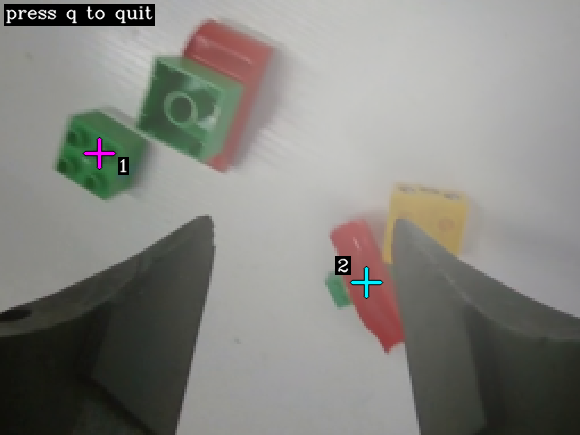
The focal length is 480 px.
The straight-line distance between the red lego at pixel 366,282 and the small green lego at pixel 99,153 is 139mm.
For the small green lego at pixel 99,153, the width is 38mm.
